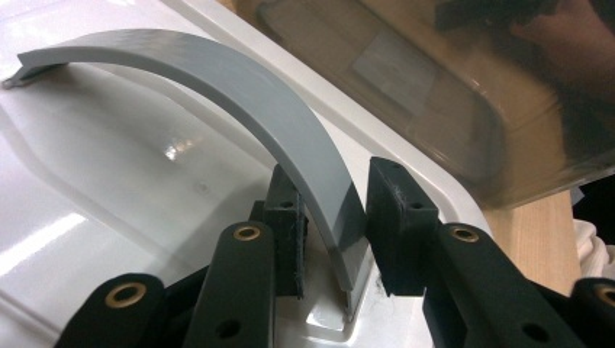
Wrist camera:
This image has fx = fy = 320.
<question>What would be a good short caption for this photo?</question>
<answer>Gripper at a curved grey handle</answer>
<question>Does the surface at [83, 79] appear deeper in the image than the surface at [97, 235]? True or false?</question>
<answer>True.</answer>
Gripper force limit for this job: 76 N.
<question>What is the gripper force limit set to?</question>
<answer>76 N</answer>
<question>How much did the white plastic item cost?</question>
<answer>The photo can't tell us that.</answer>
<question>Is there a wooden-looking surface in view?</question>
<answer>Yes, a light brown wooden-looking surface shows on the right side.</answer>
